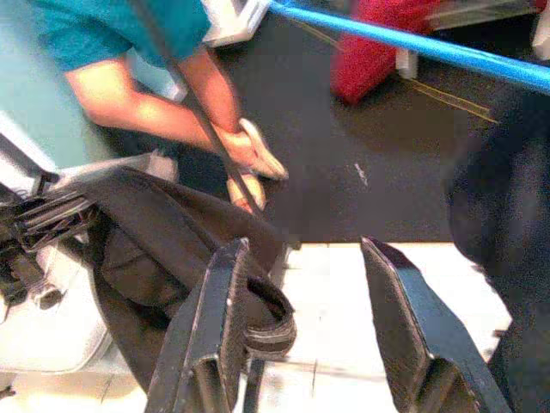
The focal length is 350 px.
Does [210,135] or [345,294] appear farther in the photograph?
[345,294]

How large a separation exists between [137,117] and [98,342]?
1.748 feet

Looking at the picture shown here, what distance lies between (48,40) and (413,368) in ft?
2.934

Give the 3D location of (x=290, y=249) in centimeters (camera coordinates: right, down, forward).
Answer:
(4.2, 12.8, 91.8)

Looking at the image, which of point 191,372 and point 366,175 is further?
point 366,175

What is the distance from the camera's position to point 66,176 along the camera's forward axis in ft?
3.017

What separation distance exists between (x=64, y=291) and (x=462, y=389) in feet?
2.566

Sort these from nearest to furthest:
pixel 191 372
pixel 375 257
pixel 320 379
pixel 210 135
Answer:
pixel 191 372
pixel 375 257
pixel 210 135
pixel 320 379

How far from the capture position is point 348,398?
0.718 metres

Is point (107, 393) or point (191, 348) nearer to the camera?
point (191, 348)

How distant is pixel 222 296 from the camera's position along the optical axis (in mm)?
81

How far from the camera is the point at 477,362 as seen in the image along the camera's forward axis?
0.066 meters

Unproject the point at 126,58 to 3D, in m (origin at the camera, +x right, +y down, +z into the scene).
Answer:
(-0.345, -0.335, 0.804)

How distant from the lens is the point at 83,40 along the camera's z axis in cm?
73.0

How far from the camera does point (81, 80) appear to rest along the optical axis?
30.06 inches

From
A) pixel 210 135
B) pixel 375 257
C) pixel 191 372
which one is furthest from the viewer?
pixel 210 135

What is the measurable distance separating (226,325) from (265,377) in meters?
0.803

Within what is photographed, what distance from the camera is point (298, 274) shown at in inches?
35.59

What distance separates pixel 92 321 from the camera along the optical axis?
637mm

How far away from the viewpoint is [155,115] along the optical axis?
0.870 metres

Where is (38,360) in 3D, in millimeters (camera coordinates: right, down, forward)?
(-421, 284, 613)

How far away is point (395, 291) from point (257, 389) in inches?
26.01

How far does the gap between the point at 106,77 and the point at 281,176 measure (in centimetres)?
56.3
